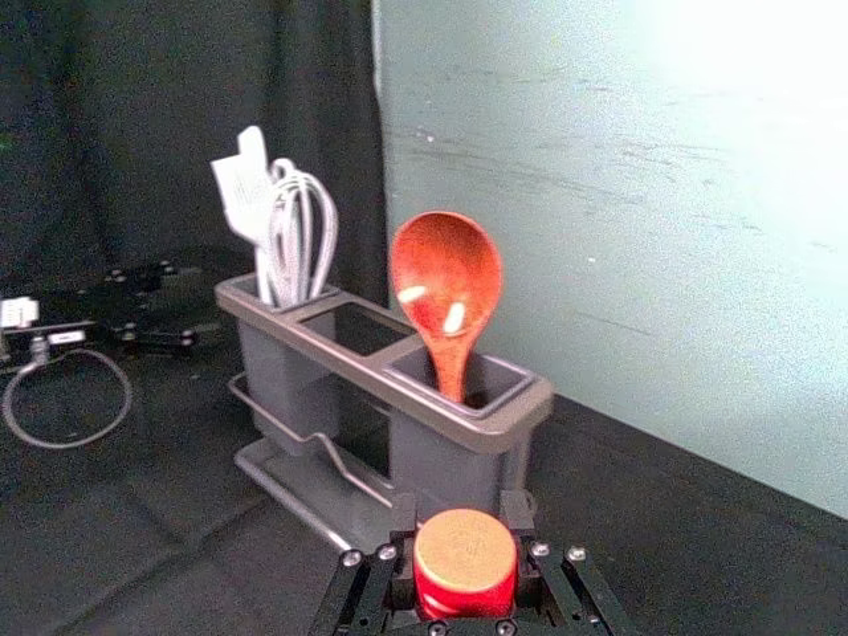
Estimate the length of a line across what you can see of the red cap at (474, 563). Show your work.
Actual size ~ 2.6 cm
Endpoints: (414, 563), (518, 563)
Size in pixels = 518 - 414 = 104 px
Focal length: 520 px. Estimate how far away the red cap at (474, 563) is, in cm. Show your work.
Depth = focal length * actual size / size in pixels = 520 * 2.6 / 104 = 13.0 cm
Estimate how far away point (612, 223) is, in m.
0.74
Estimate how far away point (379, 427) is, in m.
0.48
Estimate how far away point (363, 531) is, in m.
0.37
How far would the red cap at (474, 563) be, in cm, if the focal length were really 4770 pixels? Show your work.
Depth = focal length * actual size / size in pixels = 4770 * 2.6 / 104 = 119.2 cm
